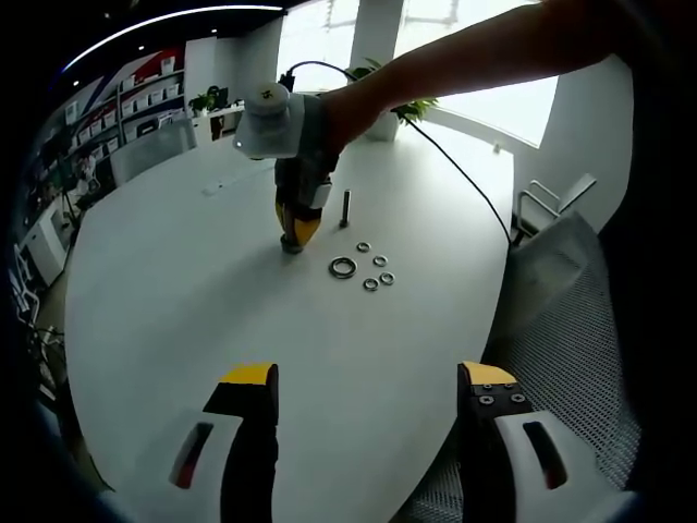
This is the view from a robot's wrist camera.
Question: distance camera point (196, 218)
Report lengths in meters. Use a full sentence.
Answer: The distance from the camera to point (196, 218) is 0.350m.

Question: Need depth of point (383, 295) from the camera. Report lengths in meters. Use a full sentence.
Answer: The camera sees point (383, 295) at a depth of 0.271m.

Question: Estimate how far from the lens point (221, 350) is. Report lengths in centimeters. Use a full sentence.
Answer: Measured from the camera, point (221, 350) is 19.3cm away.

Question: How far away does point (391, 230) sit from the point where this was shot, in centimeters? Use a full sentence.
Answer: Point (391, 230) lies at roughly 37.1cm from the camera.

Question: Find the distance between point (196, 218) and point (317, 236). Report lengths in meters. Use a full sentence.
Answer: The estimated distance from point (317, 236) to point (196, 218) is 0.253m.

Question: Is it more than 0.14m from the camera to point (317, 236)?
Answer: Yes

